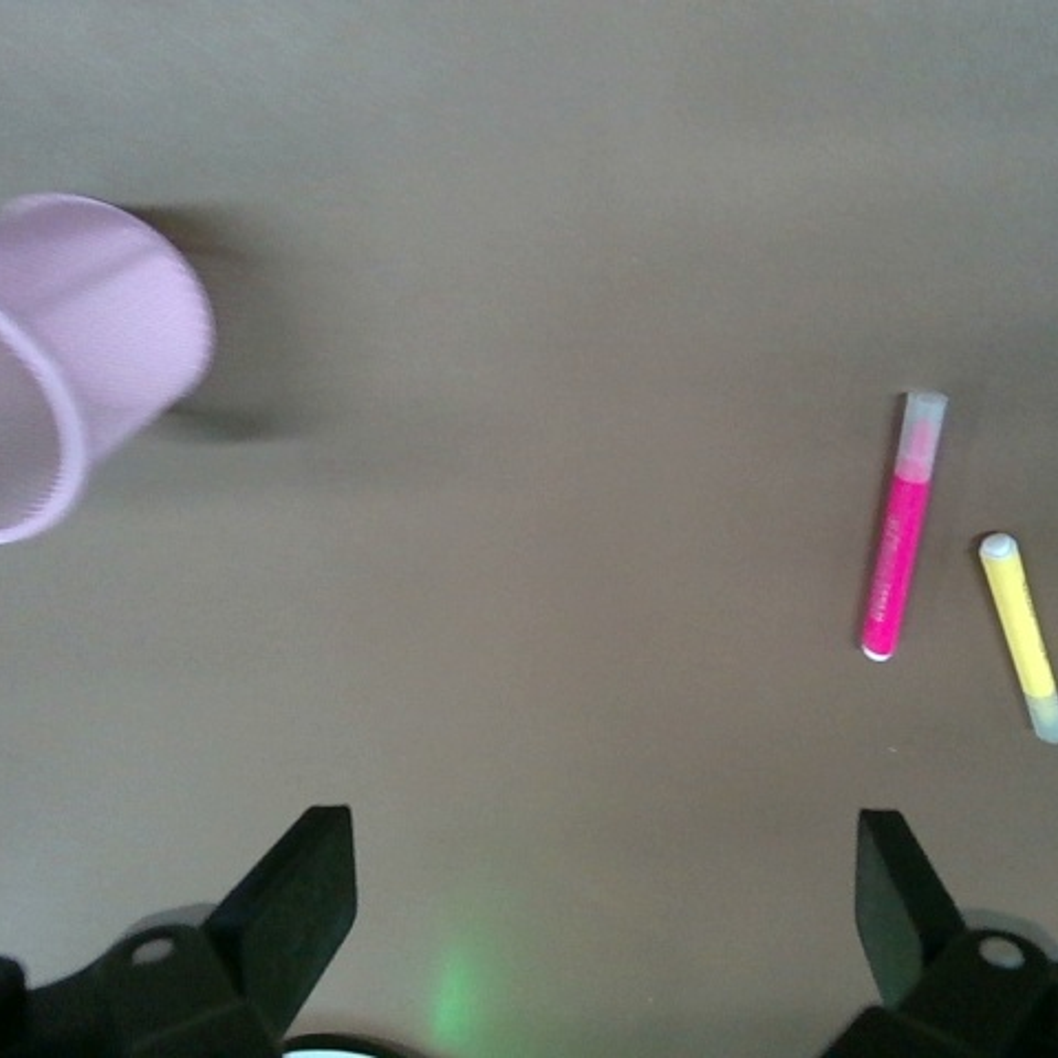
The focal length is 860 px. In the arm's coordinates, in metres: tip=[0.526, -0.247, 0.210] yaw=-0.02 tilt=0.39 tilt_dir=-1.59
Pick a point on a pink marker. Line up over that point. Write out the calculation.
Pink marker: pixel (902, 530)
Where the gripper would land: (630, 447)
Gap right in the picture ≈ 0.116 m
Gap up in the picture ≈ -0.039 m
Picture right, in the arm's axes = (cos(yaw), sin(yaw)) = (cos(-0.02), sin(-0.02)) = (1.000, -0.020)
Picture up, in the arm's axes = (-sin(yaw), cos(yaw)) = (0.020, 1.000)
Move = gap right * picture right + gap up * picture up = 0.116 * (1.000, -0.020) + (-0.039) * (0.020, 1.000) = (0.115, -0.041) m
New position = tip + move = (0.526, -0.247) + (0.115, -0.041) = (0.641, -0.288) m
Length of the move = sqrt(0.115^2 + (-0.041)^2) = 0.122 m
Lined up already (within 0.02 m)? 0.122 >= 0.02, so no
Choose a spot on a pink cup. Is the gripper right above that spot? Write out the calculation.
Pink cup: pixel (58, 366)
Where the gripper would land: (630, 447)
Gap right in the picture ≈ -0.154 m
Gap up in the picture ≈ 0.067 m
Picture right, in the arm's axes = (cos(yaw), sin(yaw)) = (cos(-0.02), sin(-0.02)) = (1.000, -0.020)
Picture up, in the arm's axes = (-sin(yaw), cos(yaw)) = (0.020, 1.000)
Move = gap right * picture right + gap up * picture up = -0.154 * (1.000, -0.020) + 0.067 * (0.020, 1.000) = (-0.153, 0.070) m
New position = tip + move = (0.526, -0.247) + (-0.153, 0.070) = (0.373, -0.177) m
Length of the move = sqrt((-0.153)^2 + 0.070^2) = 0.168 m
Lined up (within 0.02 m)? 0.168 >= 0.02, so no
